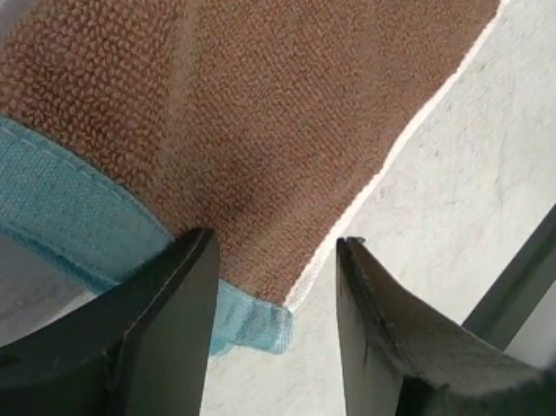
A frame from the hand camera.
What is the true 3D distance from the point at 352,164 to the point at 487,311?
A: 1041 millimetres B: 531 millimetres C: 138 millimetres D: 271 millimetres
D
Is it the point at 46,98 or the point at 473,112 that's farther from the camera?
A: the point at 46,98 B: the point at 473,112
B
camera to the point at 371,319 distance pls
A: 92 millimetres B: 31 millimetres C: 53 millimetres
A
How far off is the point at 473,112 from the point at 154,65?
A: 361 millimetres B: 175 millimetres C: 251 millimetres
B
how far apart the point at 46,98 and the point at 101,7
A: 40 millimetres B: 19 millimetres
B
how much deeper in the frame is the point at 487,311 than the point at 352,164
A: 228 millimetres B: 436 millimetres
A
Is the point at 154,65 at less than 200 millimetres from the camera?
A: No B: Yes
B
